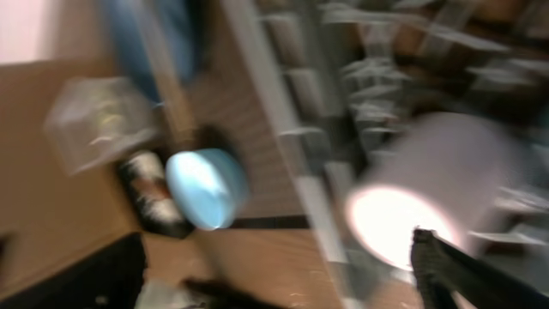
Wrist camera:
Looking at this photo, what's the depth of the spot at pixel (364, 125)? 23.1 centimeters
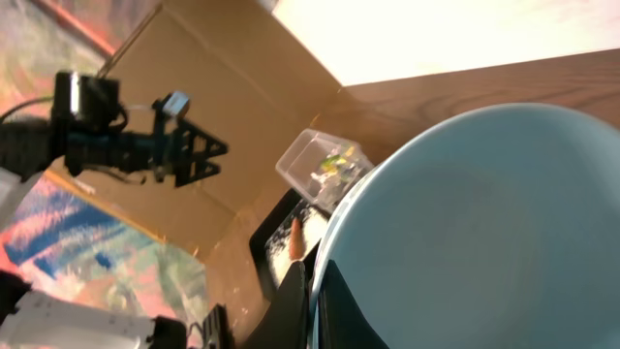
Looking at this photo, what's the depth of the spot at pixel (130, 192)? 99.1 centimeters
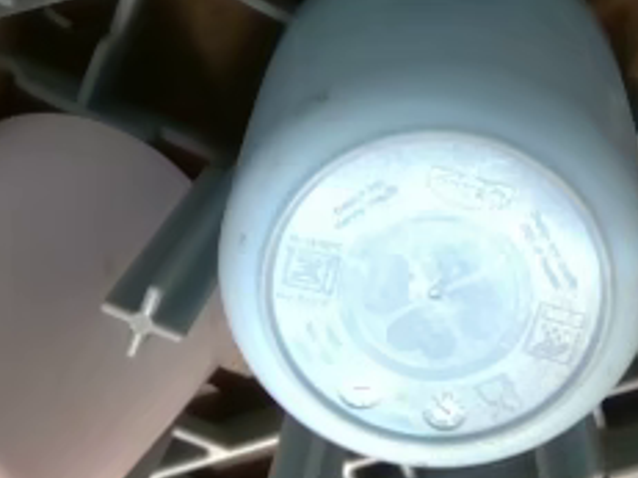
Looking at this photo, what's the depth of the spot at pixel (164, 161)? 19.3 centimeters
